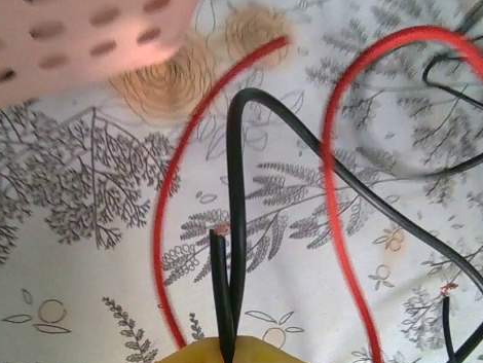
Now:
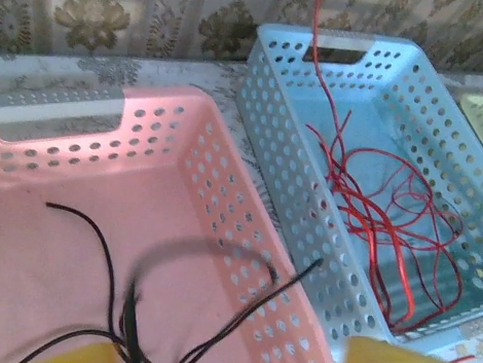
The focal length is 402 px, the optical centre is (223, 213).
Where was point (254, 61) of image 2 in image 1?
out of view
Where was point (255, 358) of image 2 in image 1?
out of view
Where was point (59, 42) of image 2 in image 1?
out of view
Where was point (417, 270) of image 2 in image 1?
out of view
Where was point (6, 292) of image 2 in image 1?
out of view
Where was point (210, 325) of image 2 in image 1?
out of view
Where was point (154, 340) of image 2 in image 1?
out of view
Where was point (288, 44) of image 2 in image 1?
out of view
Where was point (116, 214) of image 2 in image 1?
out of view
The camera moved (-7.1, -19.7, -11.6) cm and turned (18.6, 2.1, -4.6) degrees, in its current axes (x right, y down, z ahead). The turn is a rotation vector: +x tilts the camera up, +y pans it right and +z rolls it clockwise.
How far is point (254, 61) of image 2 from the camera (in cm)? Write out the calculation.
In image 1: out of view, so can't triangulate
Depth by eye ≈ 36.6 cm
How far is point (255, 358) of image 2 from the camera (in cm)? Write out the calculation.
In image 1: out of view, so can't triangulate
Depth by eye ≈ 29.3 cm
